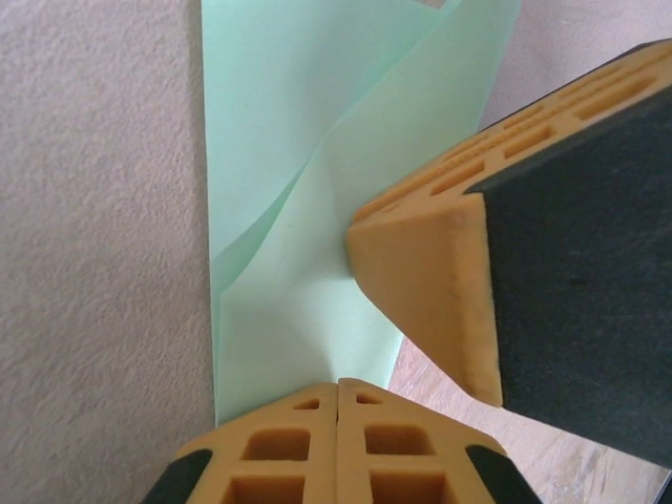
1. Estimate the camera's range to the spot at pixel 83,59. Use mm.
59 millimetres
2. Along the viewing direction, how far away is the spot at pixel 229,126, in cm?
7.3 centimetres
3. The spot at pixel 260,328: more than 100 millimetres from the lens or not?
no
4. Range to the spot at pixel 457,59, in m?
0.103 metres
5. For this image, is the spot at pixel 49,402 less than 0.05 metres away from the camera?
no
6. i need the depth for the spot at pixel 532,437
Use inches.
6.2 inches
